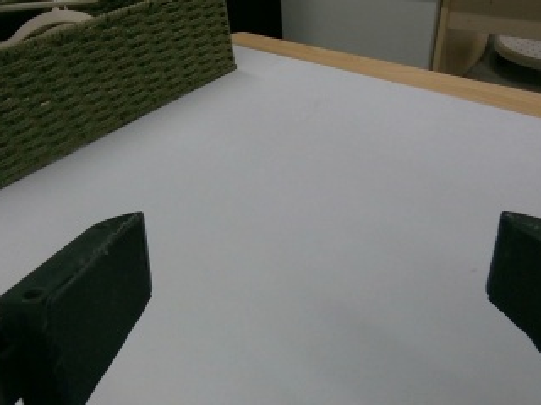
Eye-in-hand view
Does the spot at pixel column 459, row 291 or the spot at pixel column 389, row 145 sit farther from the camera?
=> The spot at pixel column 389, row 145.
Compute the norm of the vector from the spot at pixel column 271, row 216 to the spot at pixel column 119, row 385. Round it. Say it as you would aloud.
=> Six inches.
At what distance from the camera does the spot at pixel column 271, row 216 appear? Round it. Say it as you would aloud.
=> Twelve inches.
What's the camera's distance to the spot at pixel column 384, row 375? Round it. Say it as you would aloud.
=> Eight inches.
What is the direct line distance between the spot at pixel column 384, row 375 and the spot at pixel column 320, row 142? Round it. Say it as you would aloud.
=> Nine inches.
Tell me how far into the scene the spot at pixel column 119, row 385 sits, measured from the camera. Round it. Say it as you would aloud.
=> Nine inches.
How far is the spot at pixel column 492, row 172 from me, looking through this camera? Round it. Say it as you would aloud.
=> Twelve inches.
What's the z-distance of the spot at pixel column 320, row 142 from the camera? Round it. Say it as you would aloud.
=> Fifteen inches.
